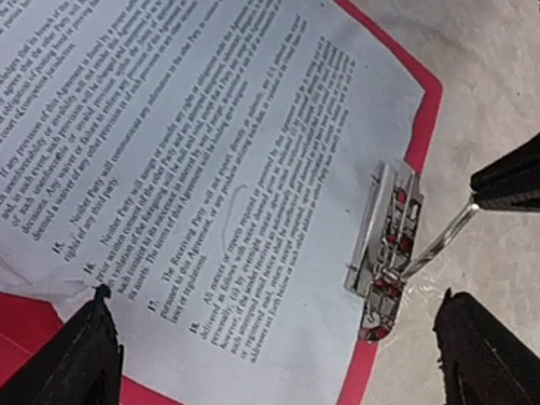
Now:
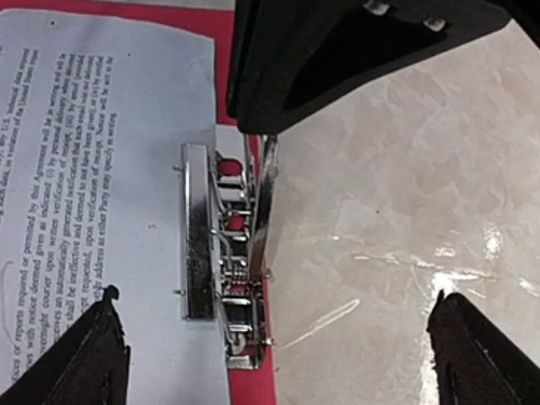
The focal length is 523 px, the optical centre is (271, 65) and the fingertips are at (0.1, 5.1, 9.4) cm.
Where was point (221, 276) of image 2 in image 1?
[380, 270]
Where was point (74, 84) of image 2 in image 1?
[326, 69]
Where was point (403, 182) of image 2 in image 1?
[484, 264]
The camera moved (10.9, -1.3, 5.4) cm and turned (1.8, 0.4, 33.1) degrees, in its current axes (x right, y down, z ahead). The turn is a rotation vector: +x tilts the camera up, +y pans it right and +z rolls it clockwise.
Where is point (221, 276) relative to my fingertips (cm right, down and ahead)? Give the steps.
Match in image 1: (380, 270)
Lens distortion: too large to triangulate
Depth ≈ 16.9 cm
Right of the camera ≈ -1.7 cm
Down from the camera ≈ 7.2 cm
From the fingertips = (right, down, depth) - fingertips = (-1.7, 7.2, 16.9) - (0.1, 5.1, 9.4) = (-1.8, 2.1, 7.5) cm
Between the fingers? no
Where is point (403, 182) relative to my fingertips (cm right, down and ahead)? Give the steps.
Match in image 1: (484, 264)
Lens distortion: too large to triangulate
Depth ≈ 21.0 cm
Right of the camera ≈ 5.5 cm
Down from the camera ≈ 4.9 cm
From the fingertips = (right, down, depth) - fingertips = (5.5, 4.9, 21.0) - (0.1, 5.1, 9.4) = (5.4, -0.2, 11.6) cm
Between the fingers? no
